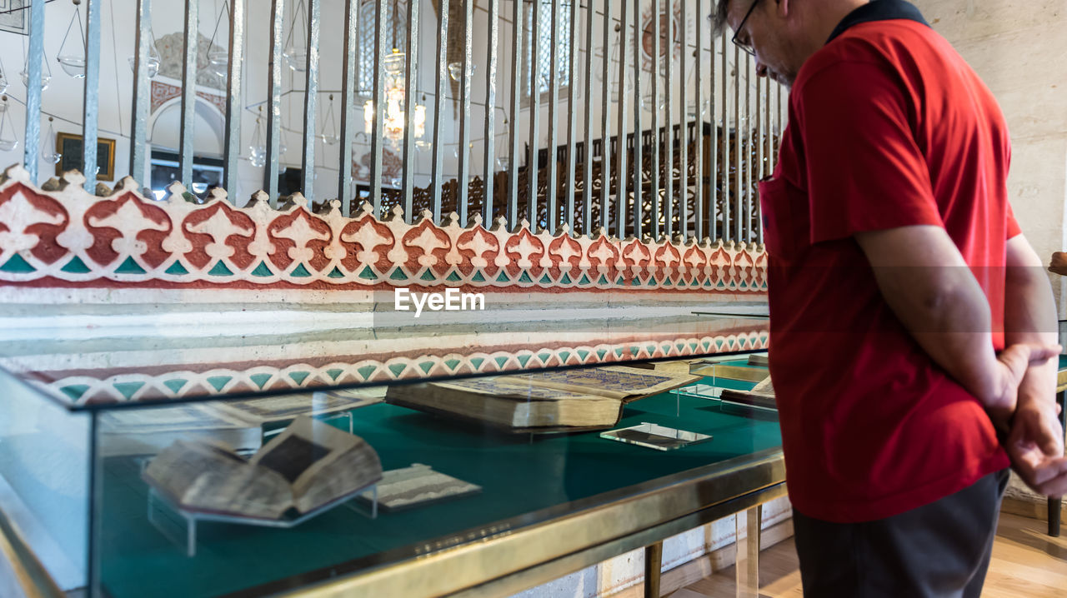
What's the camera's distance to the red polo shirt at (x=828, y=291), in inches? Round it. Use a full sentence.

The distance from the camera to the red polo shirt at (x=828, y=291) is 49in.

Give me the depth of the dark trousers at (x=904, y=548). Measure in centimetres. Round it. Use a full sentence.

Looking through the camera, the dark trousers at (x=904, y=548) is about 116cm away.

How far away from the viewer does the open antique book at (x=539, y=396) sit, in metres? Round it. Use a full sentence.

Seen from the camera, the open antique book at (x=539, y=396) lies at a depth of 1.31m.

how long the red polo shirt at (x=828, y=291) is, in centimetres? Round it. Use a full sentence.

Measured end to end, the red polo shirt at (x=828, y=291) is approximately 70cm.

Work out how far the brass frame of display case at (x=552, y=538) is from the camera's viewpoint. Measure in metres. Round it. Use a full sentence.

Seen from the camera, the brass frame of display case at (x=552, y=538) lies at a depth of 1.15m.

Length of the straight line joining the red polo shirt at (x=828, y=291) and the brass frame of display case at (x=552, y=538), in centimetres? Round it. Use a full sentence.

Going straight from the red polo shirt at (x=828, y=291) to the brass frame of display case at (x=552, y=538) covers 54cm.

